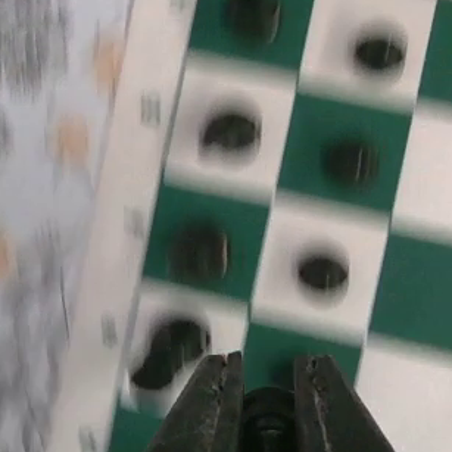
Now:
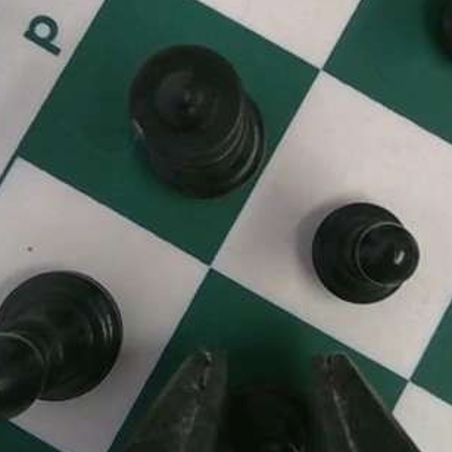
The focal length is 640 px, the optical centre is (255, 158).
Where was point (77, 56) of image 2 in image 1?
[108, 449]
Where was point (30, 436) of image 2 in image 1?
out of view
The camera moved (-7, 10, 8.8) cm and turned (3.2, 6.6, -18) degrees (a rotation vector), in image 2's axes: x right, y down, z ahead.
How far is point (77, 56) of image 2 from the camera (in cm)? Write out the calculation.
Match in image 1: (108, 449)
Lens distortion: small
Without the rotation = (108, 449) rotated by (-3.2, -6.6, 18) degrees = (-72, 430)
Shift in y = 430 - 56 = 374 px
Pixels from centre = 430 - 158 = 272 px
Depth = (focal length * move down - pixels from centre * move ahead) / shift = (640 * 10 - 272 * 8.8) / 374 = (6400 - 2393.6) / 374 = 4006.4 / 374 = 10.7 cm
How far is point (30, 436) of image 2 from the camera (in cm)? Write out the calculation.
Match in image 1: out of view, so can't triangulate
Depth ~ 10.1 cm
